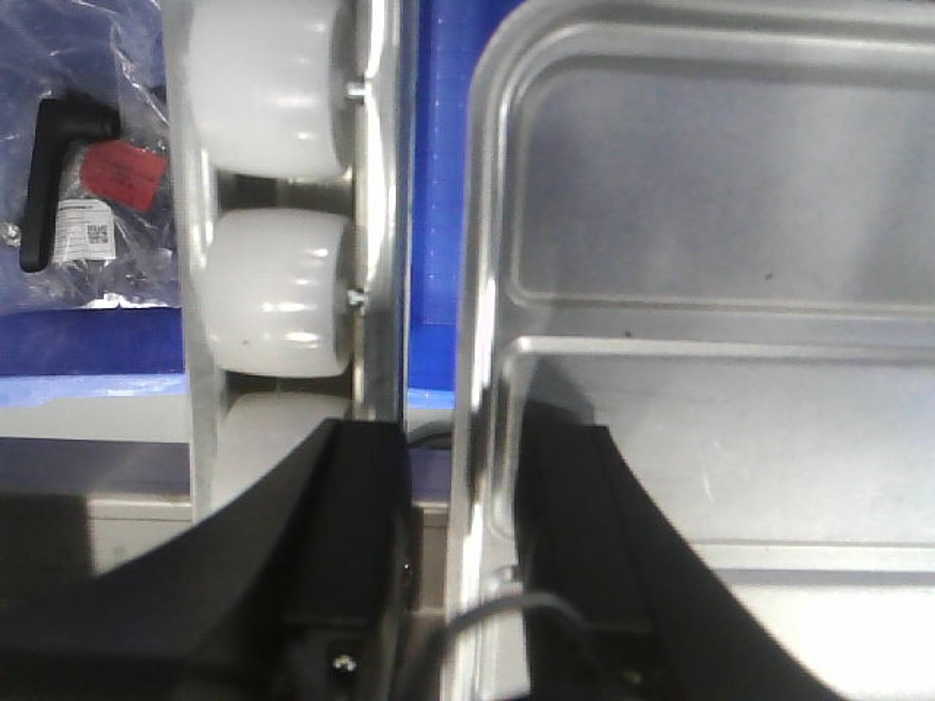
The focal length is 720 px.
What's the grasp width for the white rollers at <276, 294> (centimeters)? 2.6cm.
